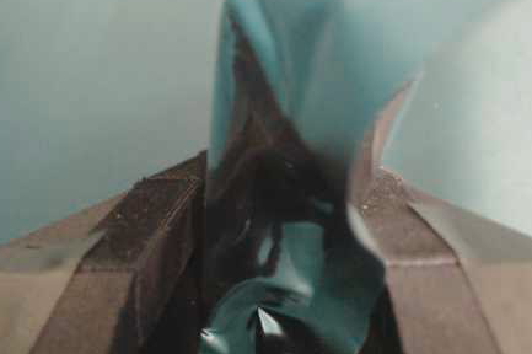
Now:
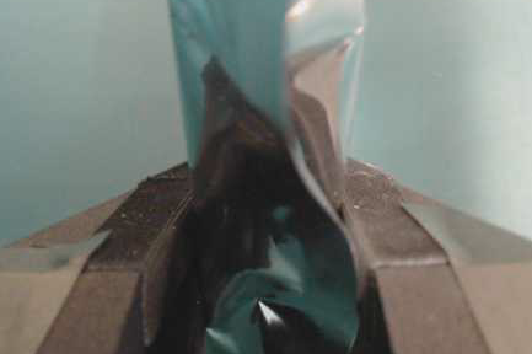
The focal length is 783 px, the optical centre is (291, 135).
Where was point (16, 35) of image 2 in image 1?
[50, 99]
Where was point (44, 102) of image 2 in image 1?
[76, 170]
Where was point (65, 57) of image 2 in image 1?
[98, 124]
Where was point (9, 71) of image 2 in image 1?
[41, 137]
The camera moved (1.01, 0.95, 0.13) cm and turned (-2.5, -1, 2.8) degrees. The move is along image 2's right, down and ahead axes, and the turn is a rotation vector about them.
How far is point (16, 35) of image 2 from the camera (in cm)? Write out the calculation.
Match in image 1: (50, 99)
Lens distortion: small
Without the rotation = (50, 99) rotated by (2.5, 1, -2.8) degrees = (62, 76)
Shift in x = 62 − 16 = 46 px
Pixels from centre = 62 − 291 = -229 px
Depth = (focal length × move right − pixels from centre × move ahead) / shift = (783 × 1.01 − (-229) × 0.13) / 46 = (790.83 − (-29.77)) / 46 = 820.6 / 46 = 17.8 cm
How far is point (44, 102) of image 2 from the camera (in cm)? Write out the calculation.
Match in image 1: (76, 170)
Lens distortion: small
Without the rotation = (76, 170) rotated by (2.5, 1, -2.8) degrees = (92, 146)
Shift in x = 92 − 44 = 48 px
Pixels from centre = 92 − 291 = -199 px
Depth = (focal length × move right − pixels from centre × move ahead) / shift = (783 × 1.01 − (-199) × 0.13) / 48 = (790.83 − (-25.87)) / 48 = 816.7 / 48 = 17.0 cm
